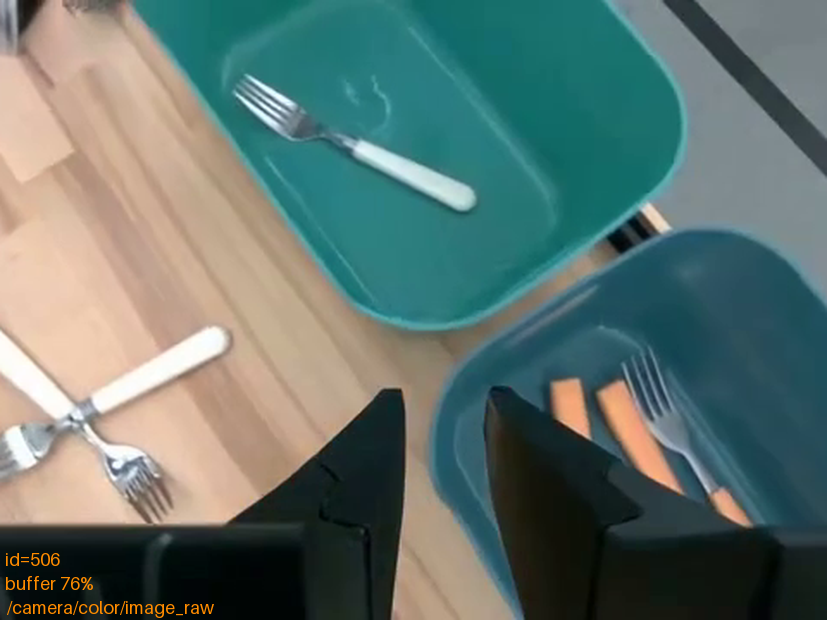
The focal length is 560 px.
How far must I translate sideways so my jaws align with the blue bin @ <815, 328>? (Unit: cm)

17.6 to the right

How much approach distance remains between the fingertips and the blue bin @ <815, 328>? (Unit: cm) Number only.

13.4

